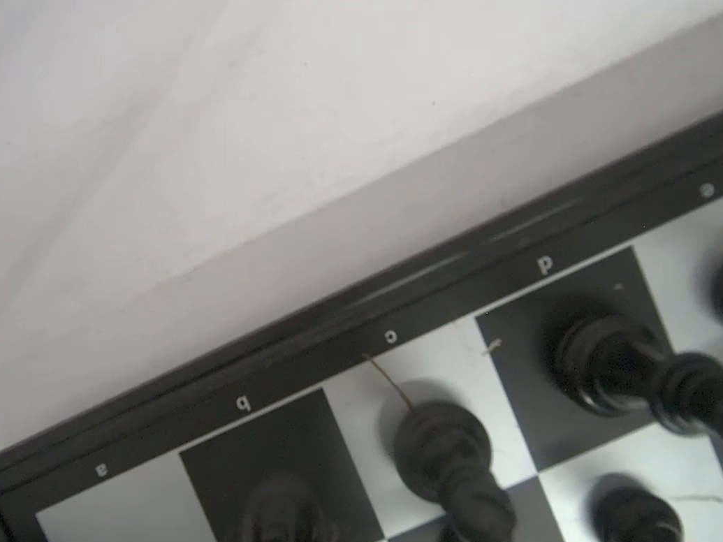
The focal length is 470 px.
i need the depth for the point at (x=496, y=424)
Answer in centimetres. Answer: About 10.7 cm.
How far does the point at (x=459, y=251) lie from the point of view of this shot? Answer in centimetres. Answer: That's 10.4 cm.
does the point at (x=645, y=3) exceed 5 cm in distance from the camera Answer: Yes.
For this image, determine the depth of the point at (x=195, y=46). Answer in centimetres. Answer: 11.7 cm from the camera.
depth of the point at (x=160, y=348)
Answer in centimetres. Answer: Estimated at 11.8 cm.
